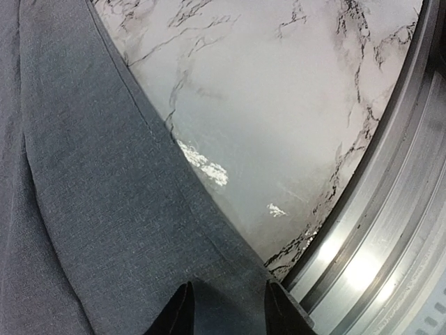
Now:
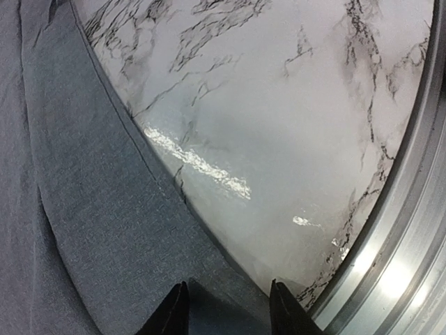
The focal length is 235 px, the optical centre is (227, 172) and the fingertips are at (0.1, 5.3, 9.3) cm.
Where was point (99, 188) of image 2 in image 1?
[86, 135]
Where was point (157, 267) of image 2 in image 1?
[140, 215]
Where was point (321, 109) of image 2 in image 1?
[311, 68]
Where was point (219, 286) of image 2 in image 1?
[205, 232]
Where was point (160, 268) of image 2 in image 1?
[143, 216]
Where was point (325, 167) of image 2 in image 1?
[313, 120]
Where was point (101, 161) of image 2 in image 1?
[92, 108]
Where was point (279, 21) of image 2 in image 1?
out of view
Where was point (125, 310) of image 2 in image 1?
[101, 265]
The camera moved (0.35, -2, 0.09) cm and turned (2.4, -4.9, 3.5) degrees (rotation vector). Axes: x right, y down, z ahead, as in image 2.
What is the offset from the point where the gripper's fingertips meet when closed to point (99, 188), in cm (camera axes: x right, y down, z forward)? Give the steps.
Match in image 1: (86, 135)
Lens distortion: too large to triangulate
Estimated depth ≈ 11.3 cm
Right of the camera ≈ -6.9 cm
Down from the camera ≈ 0.9 cm
Offset = (right, down, depth) − fingertips = (-6.9, 0.9, 11.3) − (0.1, 5.3, 9.3) = (-7.0, -4.4, 2.0) cm
Between the fingers? no
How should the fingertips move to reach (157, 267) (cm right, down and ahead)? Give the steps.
Match in image 1: (140, 215)
Lens distortion: too large to triangulate
Estimated depth ≈ 10.4 cm
Right of the camera ≈ -3.4 cm
Down from the camera ≈ 4.6 cm
Offset = (right, down, depth) − fingertips = (-3.4, 4.6, 10.4) − (0.1, 5.3, 9.3) = (-3.5, -0.7, 1.1) cm
Between the fingers? maybe
